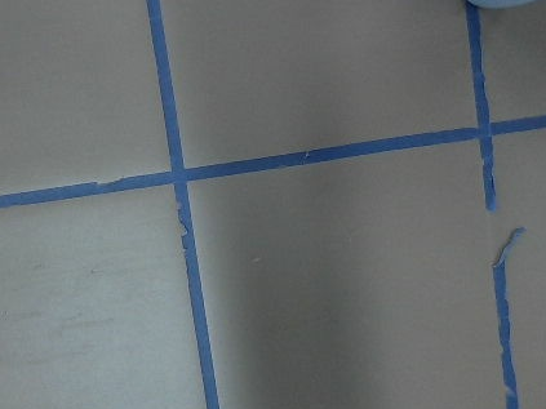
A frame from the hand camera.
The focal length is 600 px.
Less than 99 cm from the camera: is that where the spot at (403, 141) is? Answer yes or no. yes
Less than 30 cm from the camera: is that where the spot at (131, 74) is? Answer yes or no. no
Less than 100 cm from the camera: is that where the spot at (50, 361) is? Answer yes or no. yes
